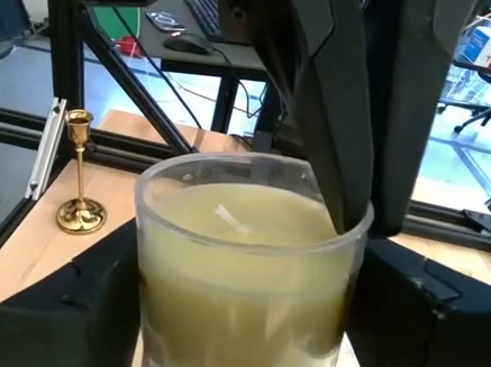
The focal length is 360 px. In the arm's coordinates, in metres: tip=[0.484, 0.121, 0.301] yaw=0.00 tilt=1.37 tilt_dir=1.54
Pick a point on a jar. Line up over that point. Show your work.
Jar: pixel (245, 256)
Where the gripper would land: (241, 227)
Offset right in the picture ~ -0.007 m
Offset up in the picture ~ -0.037 m
Picture right, in the arm's axes = (cos(yaw), sin(yaw)) = (cos(0.00), sin(0.00)) = (1.000, 0.000)
Picture up, in the arm's axes = (-sin(yaw), cos(yaw)) = (0.000, 1.000)
Move = offset right * picture right + offset up * picture up = -0.007 * (1.000, 0.000) + (-0.037) * (0.000, 1.000) = (-0.007, -0.037) m
Target = tip + move = (0.484, 0.121) + (-0.007, -0.037) = (0.477, 0.084) m
Distance to move = sqrt((-0.007)**2 + (-0.037)**2) = 0.038 m
Already lined up (within 0.02 m)? 0.038 >= 0.02, so no
